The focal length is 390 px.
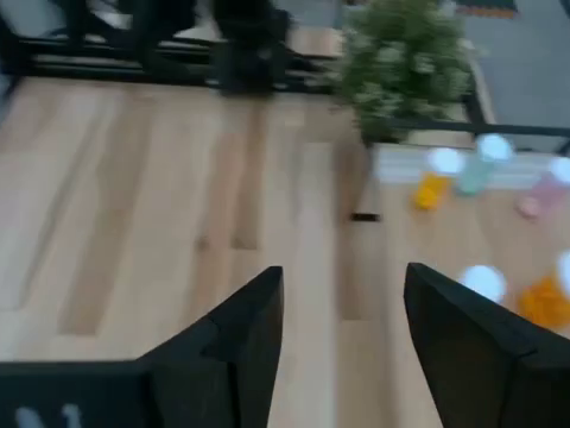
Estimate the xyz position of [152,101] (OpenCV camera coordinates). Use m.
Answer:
(-0.207, -0.176, 0.617)

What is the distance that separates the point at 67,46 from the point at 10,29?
84 millimetres

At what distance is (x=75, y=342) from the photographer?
427 millimetres

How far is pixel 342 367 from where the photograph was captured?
41.4cm

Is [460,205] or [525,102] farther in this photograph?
[525,102]

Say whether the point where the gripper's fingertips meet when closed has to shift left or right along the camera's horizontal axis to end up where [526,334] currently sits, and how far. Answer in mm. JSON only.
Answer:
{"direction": "right", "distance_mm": 24}

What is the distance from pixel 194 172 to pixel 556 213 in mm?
437

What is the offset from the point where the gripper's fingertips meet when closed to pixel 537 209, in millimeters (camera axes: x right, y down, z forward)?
(218, -23, 235)

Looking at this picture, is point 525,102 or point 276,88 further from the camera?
point 525,102

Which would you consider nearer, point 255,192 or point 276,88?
point 255,192

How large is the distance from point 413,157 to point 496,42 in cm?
228.9

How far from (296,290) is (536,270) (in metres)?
0.252

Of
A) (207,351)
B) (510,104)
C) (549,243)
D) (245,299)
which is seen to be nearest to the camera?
(207,351)

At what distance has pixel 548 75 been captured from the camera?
201.7cm

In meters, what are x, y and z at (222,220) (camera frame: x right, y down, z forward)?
(-0.081, 0.009, 0.509)

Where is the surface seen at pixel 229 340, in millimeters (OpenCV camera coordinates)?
(-9, 21, 66)

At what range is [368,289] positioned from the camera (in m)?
0.462

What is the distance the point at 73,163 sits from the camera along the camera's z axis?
552 mm

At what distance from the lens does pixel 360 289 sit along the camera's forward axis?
0.462 metres

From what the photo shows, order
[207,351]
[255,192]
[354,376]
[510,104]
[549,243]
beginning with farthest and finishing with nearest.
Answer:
[510,104] > [255,192] > [354,376] > [549,243] > [207,351]

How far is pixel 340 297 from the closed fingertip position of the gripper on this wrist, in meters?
0.361

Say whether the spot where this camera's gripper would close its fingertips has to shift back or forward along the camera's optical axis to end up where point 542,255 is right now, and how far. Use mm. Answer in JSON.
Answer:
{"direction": "forward", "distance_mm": 218}

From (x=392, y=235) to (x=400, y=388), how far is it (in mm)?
125

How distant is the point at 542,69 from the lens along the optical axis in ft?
6.689

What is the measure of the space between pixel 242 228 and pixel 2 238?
0.293 metres

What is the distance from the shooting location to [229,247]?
1.603 feet

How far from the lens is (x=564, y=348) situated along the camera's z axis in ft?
0.192
